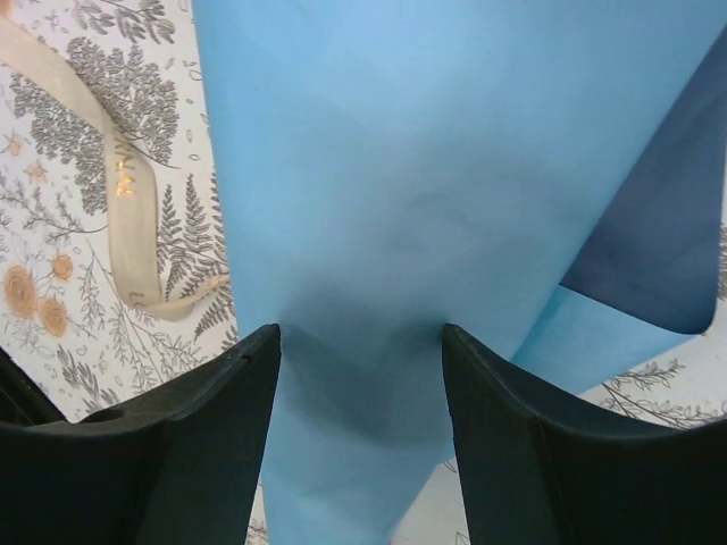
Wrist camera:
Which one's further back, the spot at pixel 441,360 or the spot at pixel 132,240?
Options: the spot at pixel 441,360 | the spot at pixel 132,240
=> the spot at pixel 132,240
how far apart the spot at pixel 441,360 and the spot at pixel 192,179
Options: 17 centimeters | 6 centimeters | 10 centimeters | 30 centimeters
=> 17 centimeters
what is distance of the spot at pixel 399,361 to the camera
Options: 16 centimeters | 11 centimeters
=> 16 centimeters
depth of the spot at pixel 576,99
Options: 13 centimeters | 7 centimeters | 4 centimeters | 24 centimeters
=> 13 centimeters
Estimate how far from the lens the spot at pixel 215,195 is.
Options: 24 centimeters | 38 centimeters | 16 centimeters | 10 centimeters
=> 24 centimeters
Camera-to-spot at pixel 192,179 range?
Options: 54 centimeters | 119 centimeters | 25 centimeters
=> 25 centimeters
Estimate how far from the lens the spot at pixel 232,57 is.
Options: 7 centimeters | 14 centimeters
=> 14 centimeters
